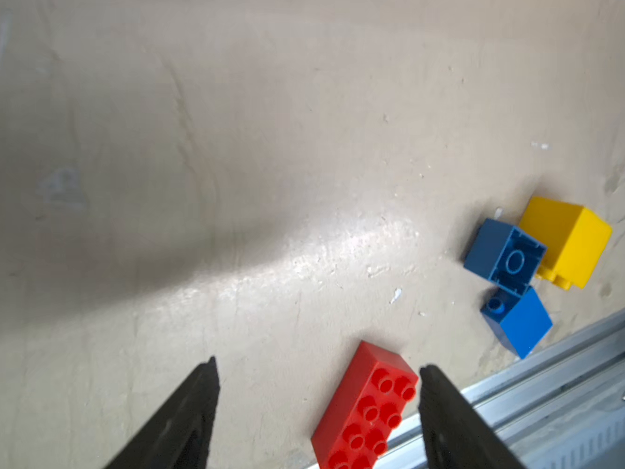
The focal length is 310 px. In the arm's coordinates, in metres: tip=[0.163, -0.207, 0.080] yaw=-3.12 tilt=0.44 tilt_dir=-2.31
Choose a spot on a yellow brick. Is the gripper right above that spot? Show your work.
Yellow brick: at (574, 234)
Spot straight below the gripper: (271, 291)
Offset right in the picture ~ 0.164 m
Offset up in the picture ~ 0.023 m
Picture right, in the arm's axes = (cos(yaw), sin(yaw)) = (cos(-3.12), sin(-3.12)) = (-1.000, -0.022)
Picture up, in the arm's axes = (-sin(yaw), cos(yaw)) = (0.022, -1.000)
Move = offset right * picture right + offset up * picture up = 0.164 * (-1.000, -0.022) + 0.023 * (0.022, -1.000) = (-0.163, -0.027) m
Goal = tip + move = (0.163, -0.207) + (-0.163, -0.027) = (0.000, -0.234) m
Distance to move = sqrt((-0.163)**2 + (-0.027)**2) = 0.165 m
Lined up (within 0.02 m)? 0.165 >= 0.02, so no
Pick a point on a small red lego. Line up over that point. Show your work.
Small red lego: at (377, 388)
Spot straight below the gripper: (271, 291)
Offset right in the picture ~ 0.051 m
Offset up in the picture ~ -0.048 m
Picture right, in the arm's axes = (cos(yaw), sin(yaw)) = (cos(-3.12), sin(-3.12)) = (-1.000, -0.022)
Picture up, in the arm's axes = (-sin(yaw), cos(yaw)) = (0.022, -1.000)
Move = offset right * picture right + offset up * picture up = 0.051 * (-1.000, -0.022) + (-0.048) * (0.022, -1.000) = (-0.052, 0.047) m
Goal = tip + move = (0.163, -0.207) + (-0.052, 0.047) = (0.111, -0.160) m
Distance to move = sqrt((-0.052)**2 + 0.047**2) = 0.070 m
Lined up to begin with (within 0.02 m)? 0.070 >= 0.02, so no
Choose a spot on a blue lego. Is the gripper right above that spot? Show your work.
Blue lego: at (505, 256)
Spot straight below the gripper: (271, 291)
Offset right in the picture ~ 0.130 m
Offset up in the picture ~ 0.011 m
Picture right, in the arm's axes = (cos(yaw), sin(yaw)) = (cos(-3.12), sin(-3.12)) = (-1.000, -0.022)
Picture up, in the arm's axes = (-sin(yaw), cos(yaw)) = (0.022, -1.000)
Move = offset right * picture right + offset up * picture up = 0.130 * (-1.000, -0.022) + 0.011 * (0.022, -1.000) = (-0.130, -0.014) m
Goal = tip + move = (0.163, -0.207) + (-0.130, -0.014) = (0.033, -0.221) m
Distance to move = sqrt((-0.130)**2 + (-0.014)**2) = 0.131 m
Lined up (within 0.02 m)? 0.131 >= 0.02, so no
